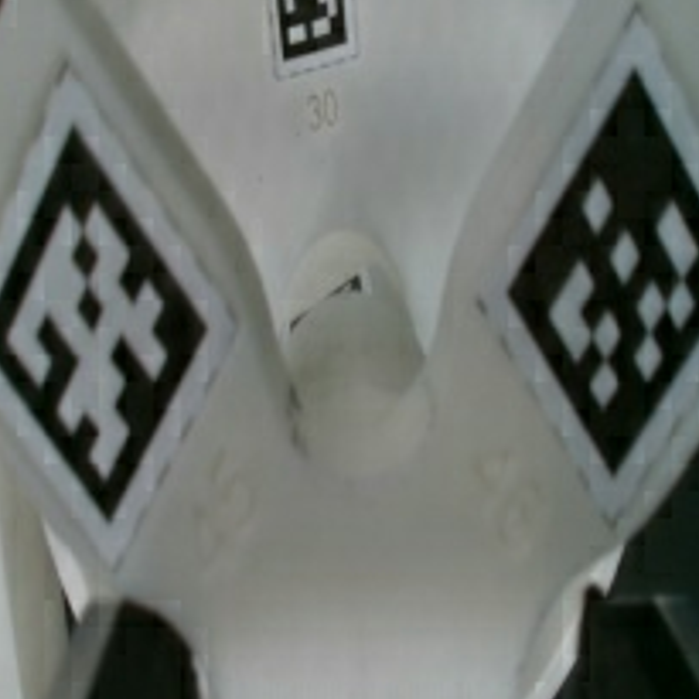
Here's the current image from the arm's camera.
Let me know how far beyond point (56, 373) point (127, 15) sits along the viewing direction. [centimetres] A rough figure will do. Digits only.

10

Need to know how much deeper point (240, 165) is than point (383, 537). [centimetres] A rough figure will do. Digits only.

10

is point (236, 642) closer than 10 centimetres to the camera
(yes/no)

yes

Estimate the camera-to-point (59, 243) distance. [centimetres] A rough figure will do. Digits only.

6

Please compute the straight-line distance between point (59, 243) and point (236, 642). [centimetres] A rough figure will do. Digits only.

3

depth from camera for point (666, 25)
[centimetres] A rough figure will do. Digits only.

5

